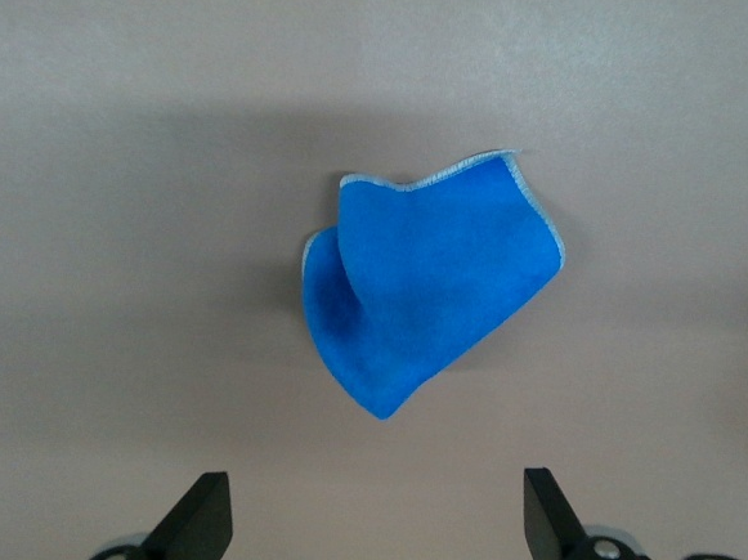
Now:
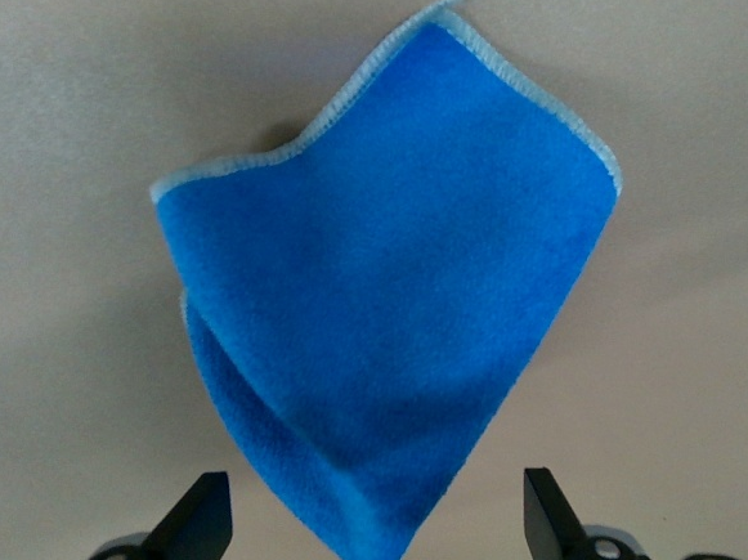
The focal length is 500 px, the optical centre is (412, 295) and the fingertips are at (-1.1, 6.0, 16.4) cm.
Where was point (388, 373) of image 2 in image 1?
[428, 304]
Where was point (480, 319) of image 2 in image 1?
[481, 295]
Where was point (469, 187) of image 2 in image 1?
[493, 236]
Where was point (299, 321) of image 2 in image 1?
[395, 264]
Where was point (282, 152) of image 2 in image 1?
[402, 187]
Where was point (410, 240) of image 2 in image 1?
[456, 250]
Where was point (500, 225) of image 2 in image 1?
[502, 258]
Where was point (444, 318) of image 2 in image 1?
[463, 289]
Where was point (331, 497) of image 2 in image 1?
[366, 368]
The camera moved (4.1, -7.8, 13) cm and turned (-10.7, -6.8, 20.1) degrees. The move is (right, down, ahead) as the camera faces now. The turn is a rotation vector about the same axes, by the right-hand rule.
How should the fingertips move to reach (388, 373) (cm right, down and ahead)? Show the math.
Match in image 1: (428, 304)
Lens distortion: small
Without the rotation = (428, 304) rotated by (10.7, 6.8, -20.1) degrees = (473, 194)
Parallax in y = 194 - 373 = -179 px
Pixels from centre = 194 - 295 = -101 px
Depth = (focal length * move down - pixels from centre * move ahead) / parallax = (500 * (-7.8) - (-101) * 13) / (-179) = (-3900 - (-1313)) / (-179) = -2587 / (-179) = 14.5 cm
Right of the camera = (x - centre x) * depth / focal length = (388 - 412) * 14.5 / 500 = -0.7 cm
Down from the camera = (y - centre y) * depth / focal length = (373 - 295) * 14.5 / 500 = 2.3 cm
Offset = (right, down, depth) - fingertips = (-0.7, 2.3, 14.5) - (-1.1, 6.0, 16.4) = (0.4, -3.7, -1.9) cm
Between the fingers? no
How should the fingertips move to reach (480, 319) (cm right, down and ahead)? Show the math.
Match in image 1: (481, 295)
Lens distortion: small
Without the rotation = (481, 295) rotated by (10.7, 6.8, -20.1) degrees = (523, 165)
Parallax in y = 165 - 319 = -154 px
Pixels from centre = 165 - 295 = -130 px
Depth = (focal length * move down - pixels from centre * move ahead) / parallax = (500 * (-7.8) - (-130) * 13) / (-154) = (-3900 - (-1690)) / (-154) = -2210 / (-154) = 14.4 cm
Right of the camera = (x - centre x) * depth / focal length = (480 - 412) * 14.4 / 500 = 2.0 cm
Down from the camera = (y - centre y) * depth / focal length = (319 - 295) * 14.4 / 500 = 0.7 cm
Offset = (right, down, depth) - fingertips = (2.0, 0.7, 14.4) - (-1.1, 6.0, 16.4) = (3.1, -5.3, -2.0) cm
Between the fingers? no
